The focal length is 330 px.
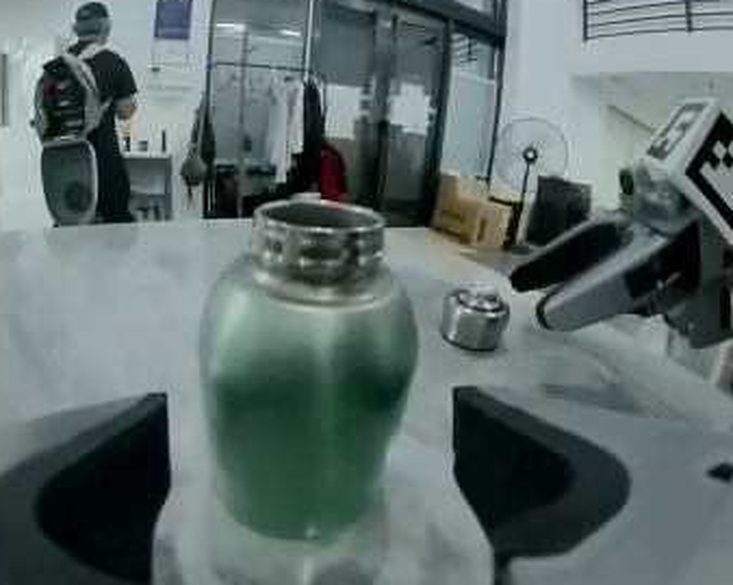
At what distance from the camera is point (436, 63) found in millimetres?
3255

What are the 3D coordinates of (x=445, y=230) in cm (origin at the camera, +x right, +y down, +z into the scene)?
(91.2, -68.9, 369.8)

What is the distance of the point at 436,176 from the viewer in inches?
149.40

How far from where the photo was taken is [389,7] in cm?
272.0

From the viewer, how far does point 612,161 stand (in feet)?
16.405

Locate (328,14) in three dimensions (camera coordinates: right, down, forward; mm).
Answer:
(-296, -2742, 2531)

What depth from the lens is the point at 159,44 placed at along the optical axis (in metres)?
1.822

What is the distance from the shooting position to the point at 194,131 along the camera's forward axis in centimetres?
218.4

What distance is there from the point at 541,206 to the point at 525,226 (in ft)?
1.032

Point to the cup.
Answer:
(304, 386)

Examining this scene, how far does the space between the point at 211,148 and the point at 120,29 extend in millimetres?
1297

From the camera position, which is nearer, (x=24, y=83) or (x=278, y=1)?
(x=24, y=83)

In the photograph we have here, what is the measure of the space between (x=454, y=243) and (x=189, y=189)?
267.6cm

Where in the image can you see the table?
(61, 319)

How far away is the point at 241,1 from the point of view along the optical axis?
2.146 m

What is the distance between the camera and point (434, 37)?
310.7 cm

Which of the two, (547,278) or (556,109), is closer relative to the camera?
(547,278)

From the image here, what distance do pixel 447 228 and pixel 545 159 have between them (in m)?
1.375

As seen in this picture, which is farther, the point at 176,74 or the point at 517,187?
the point at 517,187
